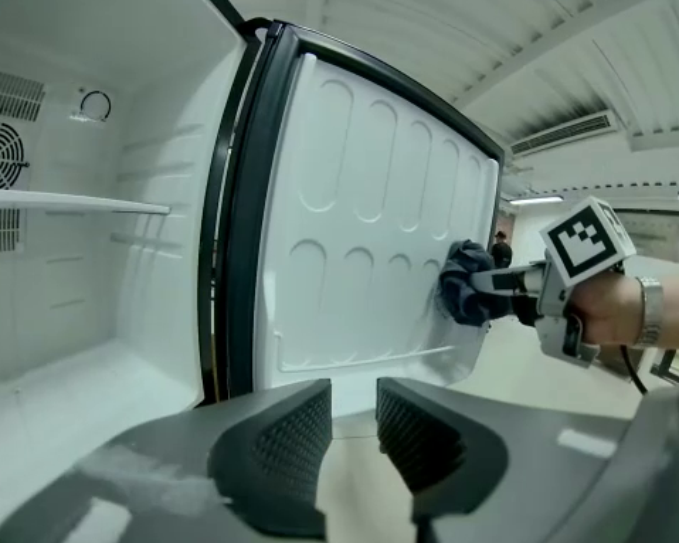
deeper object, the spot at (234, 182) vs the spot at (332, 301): The spot at (332, 301)
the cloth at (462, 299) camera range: 265 mm
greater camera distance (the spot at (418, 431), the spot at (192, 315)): The spot at (192, 315)
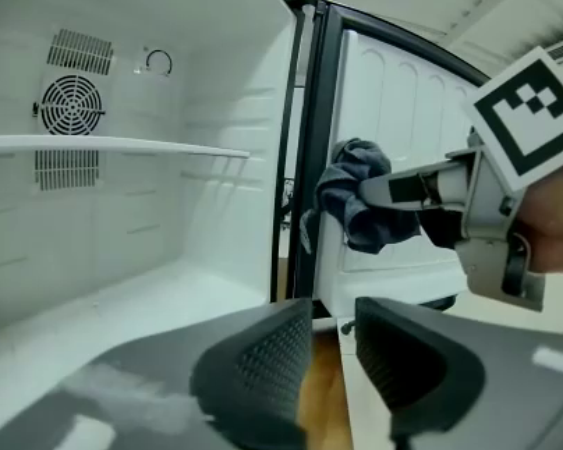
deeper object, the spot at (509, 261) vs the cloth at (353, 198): The cloth at (353, 198)
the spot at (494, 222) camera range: 80 mm
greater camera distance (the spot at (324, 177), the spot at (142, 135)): The spot at (142, 135)
